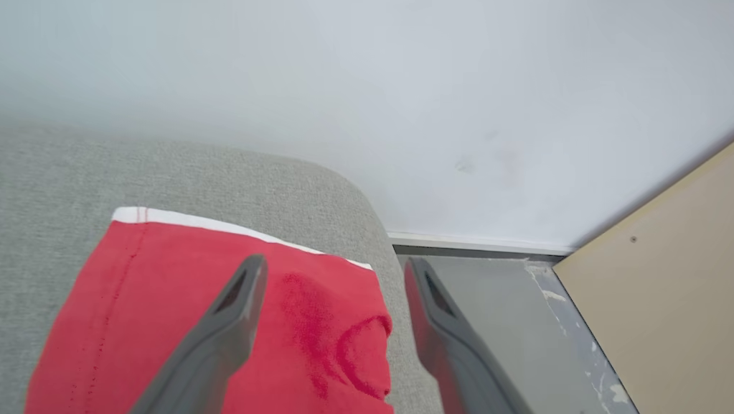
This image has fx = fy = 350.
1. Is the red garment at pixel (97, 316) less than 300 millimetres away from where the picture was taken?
yes
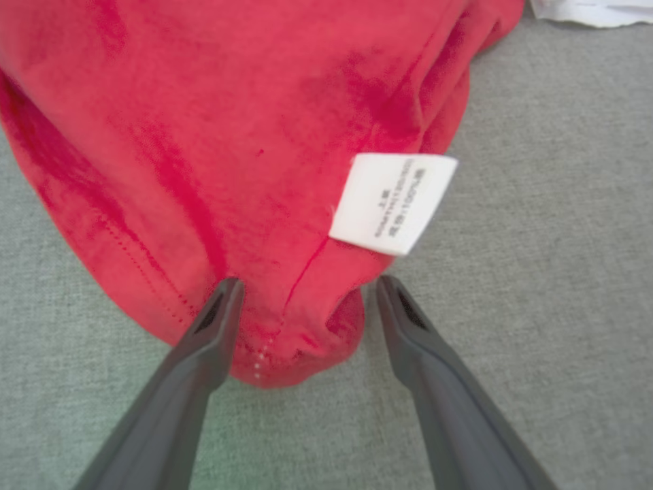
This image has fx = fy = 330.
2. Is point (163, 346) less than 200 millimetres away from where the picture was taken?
yes
